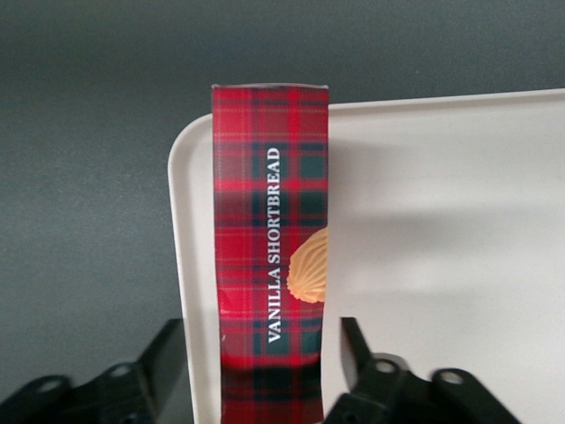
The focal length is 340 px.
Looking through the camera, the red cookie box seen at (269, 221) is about 0.125 m away.
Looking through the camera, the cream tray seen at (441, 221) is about 0.223 m away.
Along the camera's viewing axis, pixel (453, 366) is 0.229 m out.
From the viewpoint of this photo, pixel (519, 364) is 0.231 m away.
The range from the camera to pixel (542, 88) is 0.221 m.
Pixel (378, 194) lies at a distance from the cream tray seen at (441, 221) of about 0.046 m.
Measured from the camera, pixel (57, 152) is 0.211 m away.
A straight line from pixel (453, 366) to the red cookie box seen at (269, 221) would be 0.186 m long.
